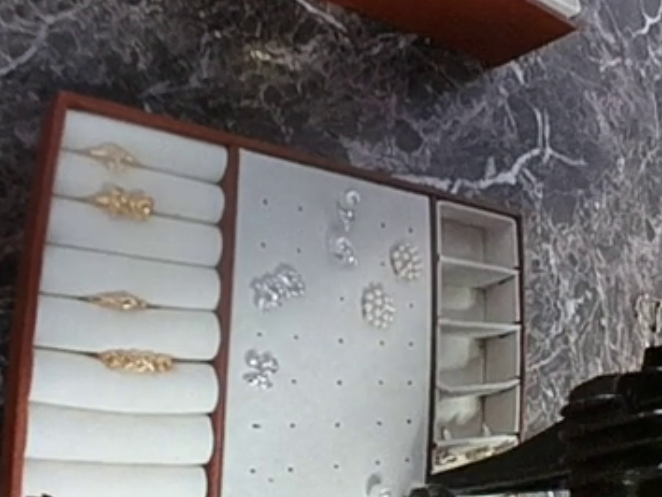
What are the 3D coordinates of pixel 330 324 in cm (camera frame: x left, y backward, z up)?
(0.0, -21.8, -2.6)

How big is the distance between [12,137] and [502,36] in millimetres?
237

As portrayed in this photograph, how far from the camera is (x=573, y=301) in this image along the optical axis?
35.2 cm

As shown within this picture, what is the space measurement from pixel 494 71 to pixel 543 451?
0.721 feet

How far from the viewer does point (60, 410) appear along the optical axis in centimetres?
16.1

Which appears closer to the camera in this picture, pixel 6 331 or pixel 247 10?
pixel 6 331

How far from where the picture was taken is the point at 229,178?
20.4 centimetres

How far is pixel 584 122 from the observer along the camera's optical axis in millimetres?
396

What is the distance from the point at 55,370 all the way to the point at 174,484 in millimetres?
50

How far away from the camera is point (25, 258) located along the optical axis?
0.167 metres

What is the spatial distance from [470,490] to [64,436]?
13.5cm

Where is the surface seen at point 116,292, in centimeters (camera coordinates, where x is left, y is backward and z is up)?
(6.1, -17.6, -1.3)

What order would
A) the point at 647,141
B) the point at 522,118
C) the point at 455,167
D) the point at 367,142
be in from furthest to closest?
the point at 647,141 > the point at 522,118 > the point at 455,167 > the point at 367,142

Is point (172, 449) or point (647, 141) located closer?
point (172, 449)

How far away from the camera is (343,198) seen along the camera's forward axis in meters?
0.229

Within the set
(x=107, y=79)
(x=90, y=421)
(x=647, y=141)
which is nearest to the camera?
(x=90, y=421)

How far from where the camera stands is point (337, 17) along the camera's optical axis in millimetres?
276

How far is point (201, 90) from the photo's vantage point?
22.8cm

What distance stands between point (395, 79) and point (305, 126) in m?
0.062

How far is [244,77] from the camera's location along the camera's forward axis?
0.790ft

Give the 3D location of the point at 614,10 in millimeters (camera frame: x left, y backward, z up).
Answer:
(-240, -471, 187)

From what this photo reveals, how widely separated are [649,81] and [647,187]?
0.353 ft

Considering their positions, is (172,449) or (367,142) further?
(367,142)
